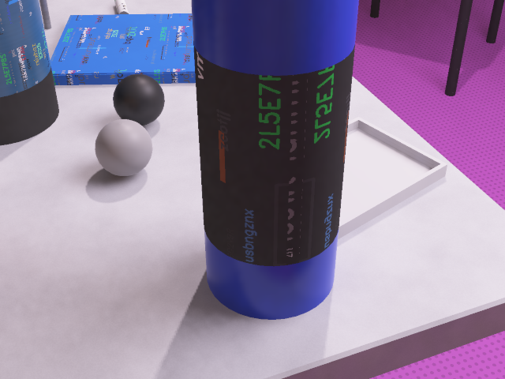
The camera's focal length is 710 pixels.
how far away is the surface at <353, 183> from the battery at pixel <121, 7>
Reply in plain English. The actual distance between the battery at pixel <121, 7> and the surface at <353, 183> is close to 36.2 centimeters.
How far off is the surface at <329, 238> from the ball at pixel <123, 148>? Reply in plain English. As the crow flies, the ball at pixel <123, 148> to the surface at <329, 238> is 17.1 centimeters.
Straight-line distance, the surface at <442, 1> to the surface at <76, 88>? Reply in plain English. A string stretched from the surface at <442, 1> to the surface at <76, 88> would measure 205.0 centimeters.
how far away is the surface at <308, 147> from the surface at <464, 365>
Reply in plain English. The actual distance between the surface at <464, 365> and the surface at <308, 147> is close to 94.0 centimeters.
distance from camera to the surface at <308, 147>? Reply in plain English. The camera depth at the surface at <308, 147> is 33.1 centimeters.
